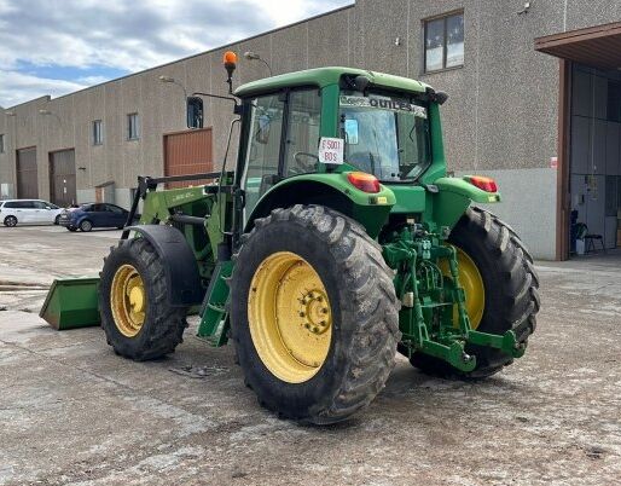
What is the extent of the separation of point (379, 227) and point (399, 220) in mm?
492

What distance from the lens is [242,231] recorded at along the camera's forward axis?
5.97 m

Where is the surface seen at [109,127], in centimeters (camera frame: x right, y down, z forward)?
(-1125, -647, 3858)

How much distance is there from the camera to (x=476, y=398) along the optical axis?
17.2 ft

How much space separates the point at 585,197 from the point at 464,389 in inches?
543

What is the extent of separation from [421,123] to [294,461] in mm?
3079

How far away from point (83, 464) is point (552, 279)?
35.5 feet

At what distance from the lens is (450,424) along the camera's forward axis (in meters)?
4.62

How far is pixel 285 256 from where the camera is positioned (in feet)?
15.9

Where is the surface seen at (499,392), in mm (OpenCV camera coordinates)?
(1510, 1191, 5371)

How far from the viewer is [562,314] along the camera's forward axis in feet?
30.0

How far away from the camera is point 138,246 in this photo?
6.47m

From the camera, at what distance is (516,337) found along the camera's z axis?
17.6 ft

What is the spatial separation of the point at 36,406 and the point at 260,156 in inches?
104

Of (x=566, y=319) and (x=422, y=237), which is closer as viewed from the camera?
(x=422, y=237)

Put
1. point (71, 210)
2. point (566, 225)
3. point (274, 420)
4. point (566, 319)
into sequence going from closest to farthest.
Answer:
point (274, 420), point (566, 319), point (566, 225), point (71, 210)

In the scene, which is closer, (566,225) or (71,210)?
(566,225)

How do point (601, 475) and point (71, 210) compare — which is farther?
point (71, 210)

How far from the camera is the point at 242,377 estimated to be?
5945 millimetres

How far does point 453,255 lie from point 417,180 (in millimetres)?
733

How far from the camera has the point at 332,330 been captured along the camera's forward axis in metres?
4.41

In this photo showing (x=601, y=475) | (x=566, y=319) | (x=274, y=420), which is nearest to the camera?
(x=601, y=475)

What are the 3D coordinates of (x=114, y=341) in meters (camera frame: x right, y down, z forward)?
(-1.92, 0.96, 6.74)
